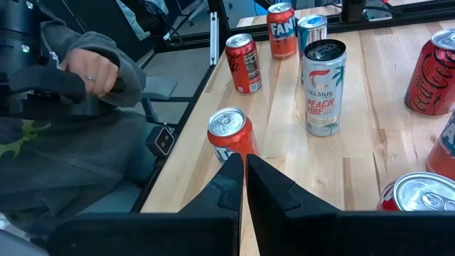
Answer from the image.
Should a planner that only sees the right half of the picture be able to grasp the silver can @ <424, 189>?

yes

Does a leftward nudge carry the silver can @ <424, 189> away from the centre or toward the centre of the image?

toward the centre

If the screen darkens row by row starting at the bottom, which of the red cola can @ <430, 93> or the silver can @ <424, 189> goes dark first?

the silver can

